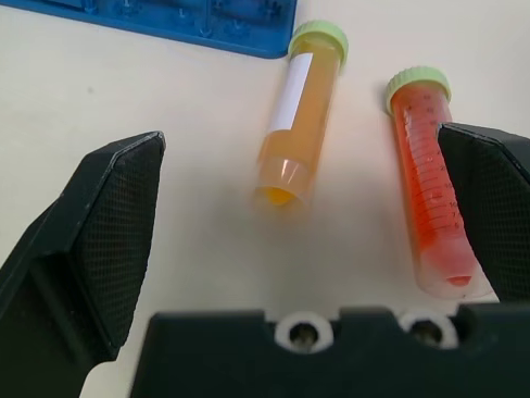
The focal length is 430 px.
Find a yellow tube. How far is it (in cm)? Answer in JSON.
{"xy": [297, 123], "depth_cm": 19.1}
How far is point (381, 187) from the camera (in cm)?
20.7
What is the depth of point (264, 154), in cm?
18.8
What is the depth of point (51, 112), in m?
0.202
